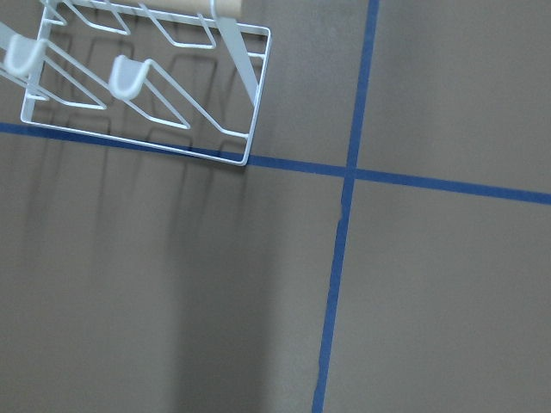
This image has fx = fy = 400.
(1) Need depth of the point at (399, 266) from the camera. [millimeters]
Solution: 369 millimeters
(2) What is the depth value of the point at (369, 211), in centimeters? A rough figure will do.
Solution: 37 centimeters
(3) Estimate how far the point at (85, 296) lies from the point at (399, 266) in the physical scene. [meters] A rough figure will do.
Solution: 0.30 meters
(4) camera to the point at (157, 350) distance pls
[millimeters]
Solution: 381 millimeters
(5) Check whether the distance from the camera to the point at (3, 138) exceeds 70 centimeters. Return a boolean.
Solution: false
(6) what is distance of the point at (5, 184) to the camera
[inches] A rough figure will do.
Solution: 16 inches
